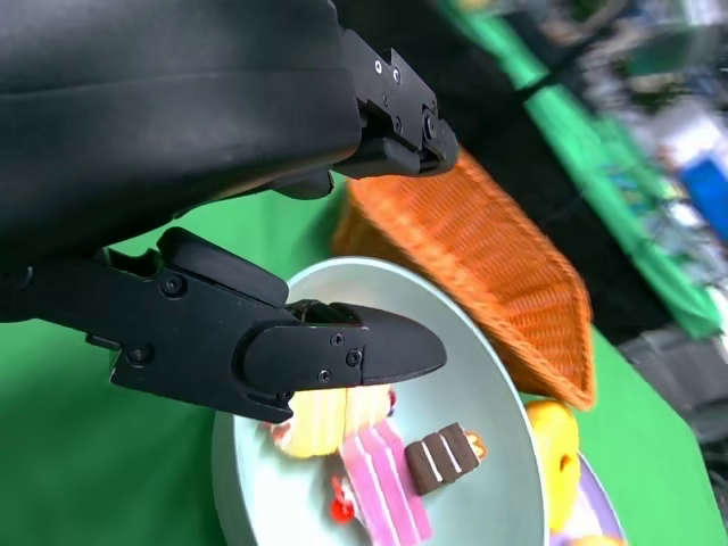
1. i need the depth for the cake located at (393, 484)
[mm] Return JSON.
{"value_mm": 241}
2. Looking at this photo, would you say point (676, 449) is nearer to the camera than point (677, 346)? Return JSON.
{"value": true}
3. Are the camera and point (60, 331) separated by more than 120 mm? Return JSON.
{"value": true}
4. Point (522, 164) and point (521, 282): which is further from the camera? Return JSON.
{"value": "point (522, 164)"}
